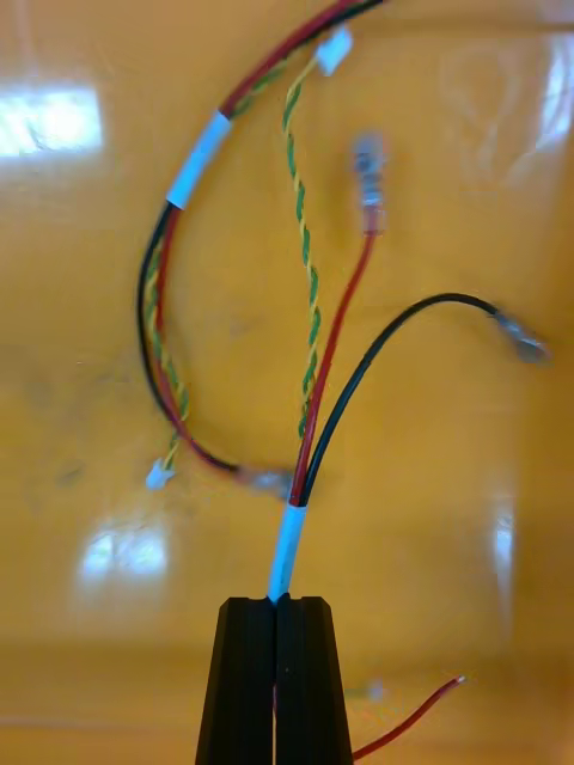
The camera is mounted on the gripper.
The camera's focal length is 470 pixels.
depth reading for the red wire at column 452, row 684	0.164 m.
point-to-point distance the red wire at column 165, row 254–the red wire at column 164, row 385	0.036 m.
